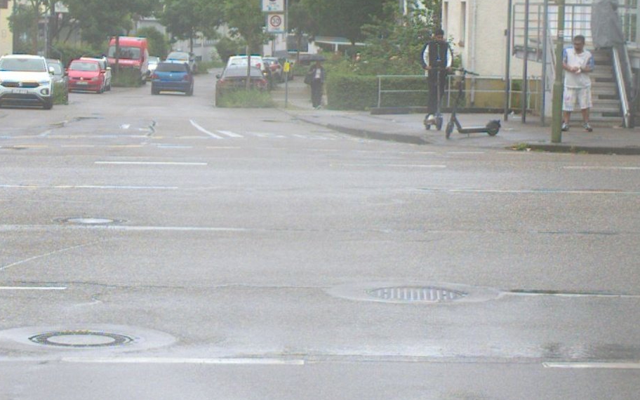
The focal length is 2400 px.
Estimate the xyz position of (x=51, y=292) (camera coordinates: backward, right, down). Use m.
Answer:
(-18.38, -2.06, 0.71)

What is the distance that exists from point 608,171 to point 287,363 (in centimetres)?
1581

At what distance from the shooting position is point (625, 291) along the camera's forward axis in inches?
753

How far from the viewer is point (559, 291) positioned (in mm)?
19003

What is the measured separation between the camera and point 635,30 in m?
47.3

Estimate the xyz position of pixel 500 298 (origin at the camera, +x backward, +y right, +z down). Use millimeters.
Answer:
(-18448, 1374, 747)

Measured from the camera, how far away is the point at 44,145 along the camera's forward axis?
35.5m

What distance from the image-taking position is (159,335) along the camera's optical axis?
16221 millimetres

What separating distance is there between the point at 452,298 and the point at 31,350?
4.23 metres

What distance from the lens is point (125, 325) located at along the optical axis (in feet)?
54.3

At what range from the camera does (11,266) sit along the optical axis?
1981 centimetres

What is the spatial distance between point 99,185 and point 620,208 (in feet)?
19.5

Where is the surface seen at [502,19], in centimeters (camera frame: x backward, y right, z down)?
(-7720, 579, -573)

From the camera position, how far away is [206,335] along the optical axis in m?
16.3

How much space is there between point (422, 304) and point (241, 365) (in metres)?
3.45

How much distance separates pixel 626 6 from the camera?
47.4 m

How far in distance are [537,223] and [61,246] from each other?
530 cm
